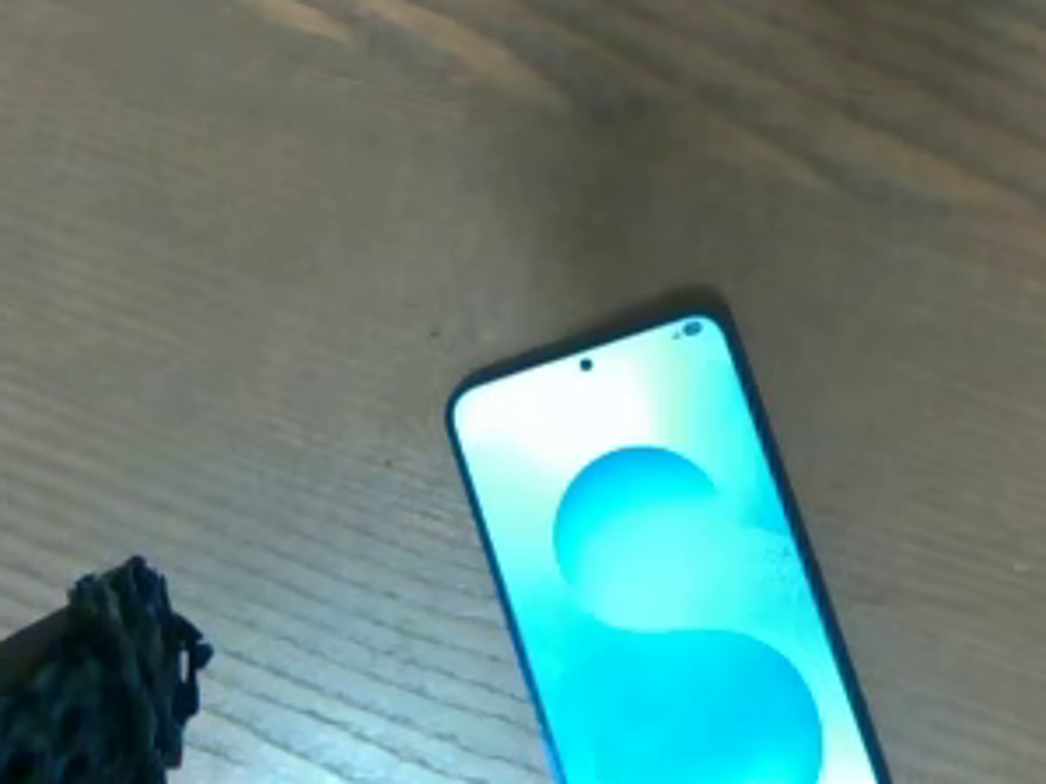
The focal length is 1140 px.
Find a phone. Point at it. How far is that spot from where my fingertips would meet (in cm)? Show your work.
Where the fingertips would meet: pixel (675, 666), depth ≈ 9.5 cm
Phone: pixel (715, 750), depth ≈ 27.5 cm
Forward = object depth − fingertip depth = 27.5 − 9.5 = 18.0 cm
Right of the fingertips ≈ 0.8 cm
Down from the fingertips ≈ 8.4 cm
Distance = √(forward² + right² + down²) = √(18.0² + 0.8² + 8.4²) = 19.9 cm
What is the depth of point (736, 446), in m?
0.287
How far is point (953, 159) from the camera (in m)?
0.315
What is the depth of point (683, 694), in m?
0.277
